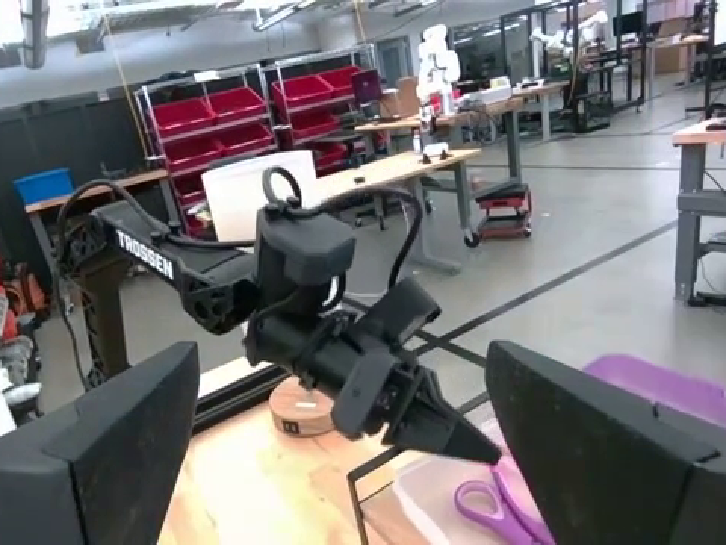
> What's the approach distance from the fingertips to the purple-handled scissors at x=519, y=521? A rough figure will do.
18 cm
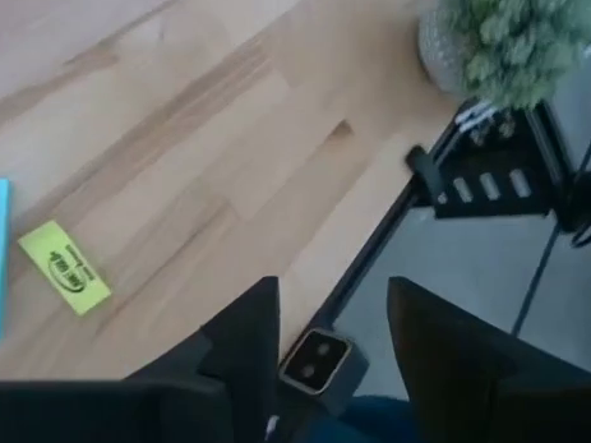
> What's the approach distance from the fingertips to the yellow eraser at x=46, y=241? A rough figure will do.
10 cm
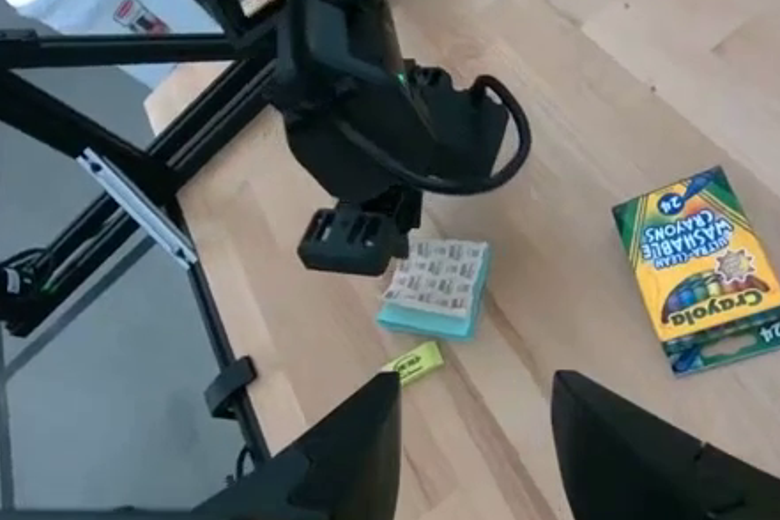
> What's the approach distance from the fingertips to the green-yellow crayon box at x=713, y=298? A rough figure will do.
22 cm
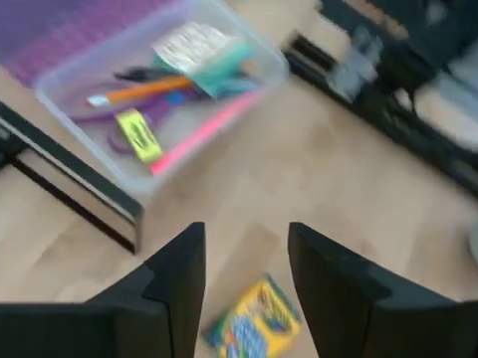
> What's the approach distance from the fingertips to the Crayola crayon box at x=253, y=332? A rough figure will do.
19 cm
